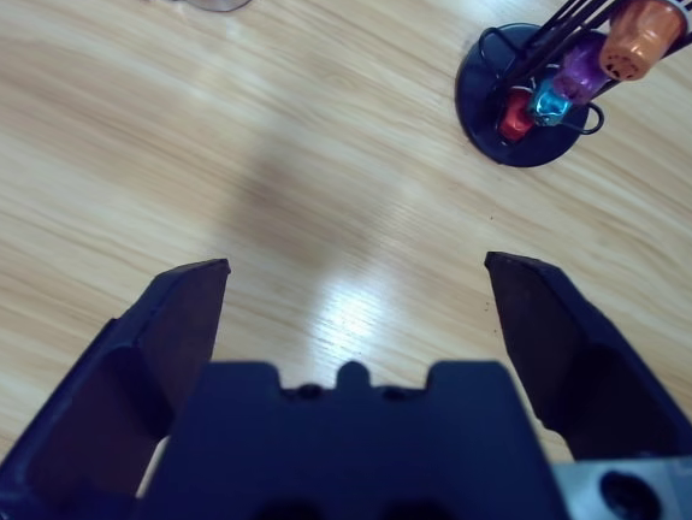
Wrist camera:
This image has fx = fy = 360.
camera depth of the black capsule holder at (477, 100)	28cm
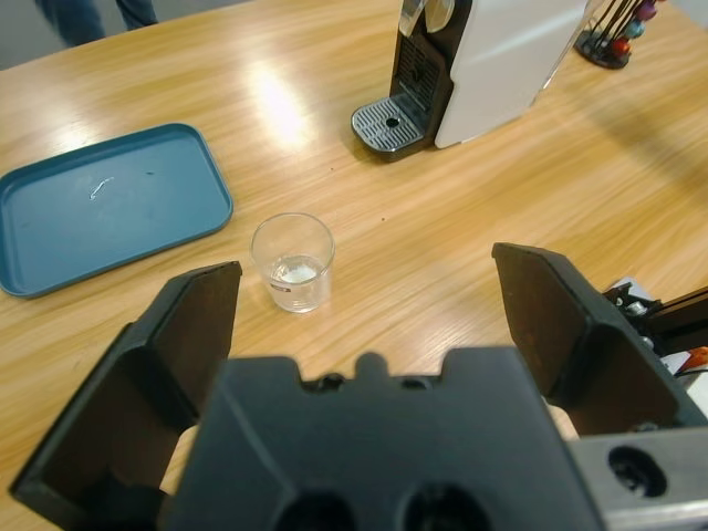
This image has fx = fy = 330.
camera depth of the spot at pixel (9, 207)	35cm
